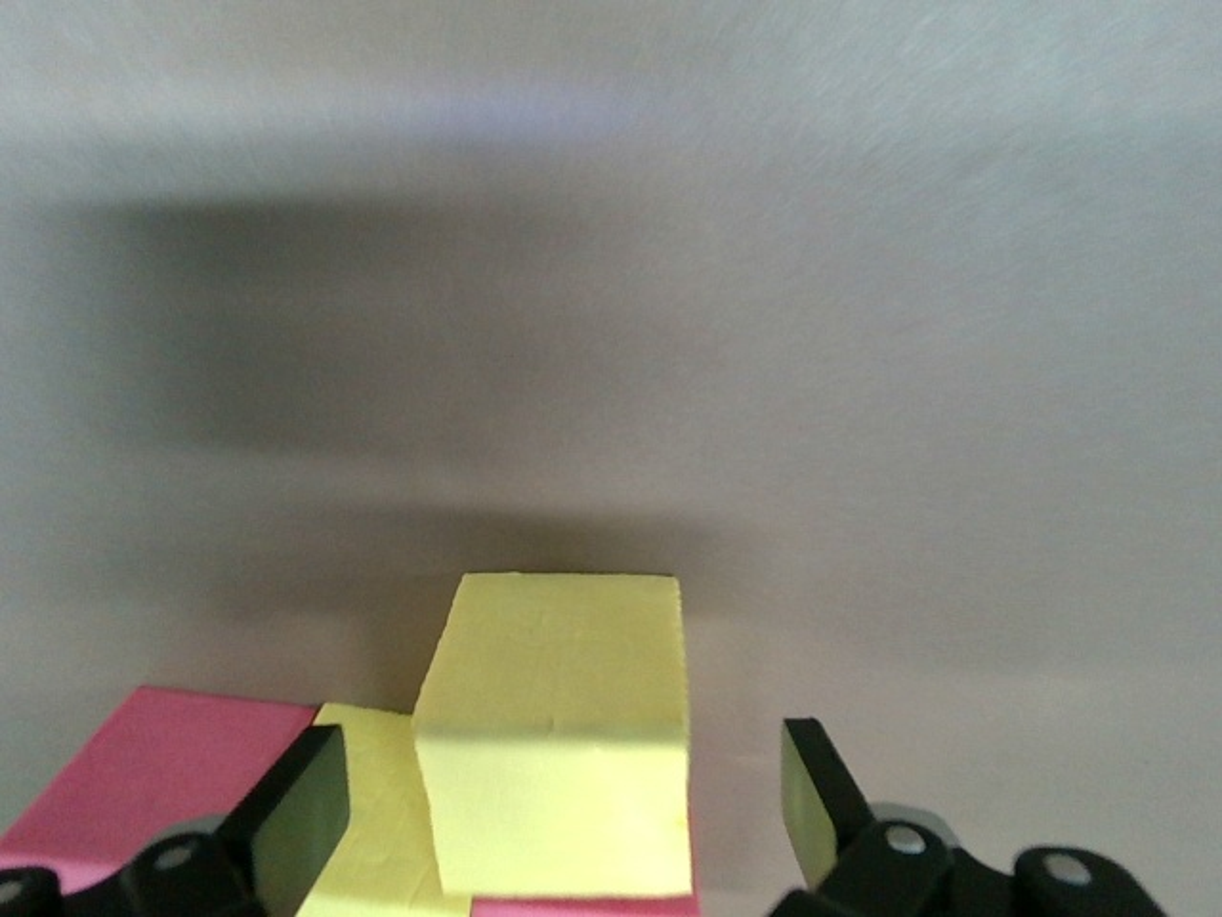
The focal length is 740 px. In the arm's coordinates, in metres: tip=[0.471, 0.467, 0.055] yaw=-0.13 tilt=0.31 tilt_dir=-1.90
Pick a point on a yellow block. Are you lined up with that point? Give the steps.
Yellow block: pixel (558, 730)
Spot straight below the gripper: (567, 730)
Error right in the image ≈ -0.002 m
Error up in the image ≈ 0.004 m
Image right, in the arm's axes = (cos(yaw), sin(yaw)) = (cos(-0.13), sin(-0.13)) = (0.992, -0.130)
Image up, in the arm's axes = (-sin(yaw), cos(yaw)) = (0.130, 0.992)
Move = error right × image right + error up × image up = -0.002 × (0.992, -0.130) + 0.004 × (0.130, 0.992) = (-0.001, 0.004) m
New position = tip + move = (0.471, 0.467) + (-0.001, 0.004) = (0.470, 0.471) m
Distance to move = √((-0.001)² + 0.004²) = 0.004 m
Lined up (within 0.02 m)? 0.004 < 0.02, so yes
